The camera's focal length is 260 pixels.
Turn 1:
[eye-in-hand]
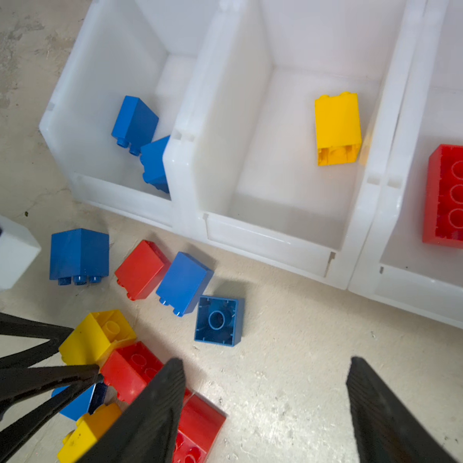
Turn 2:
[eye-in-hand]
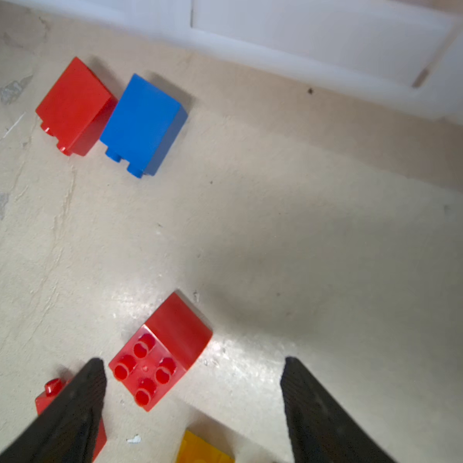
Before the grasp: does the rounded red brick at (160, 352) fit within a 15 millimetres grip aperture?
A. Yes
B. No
B
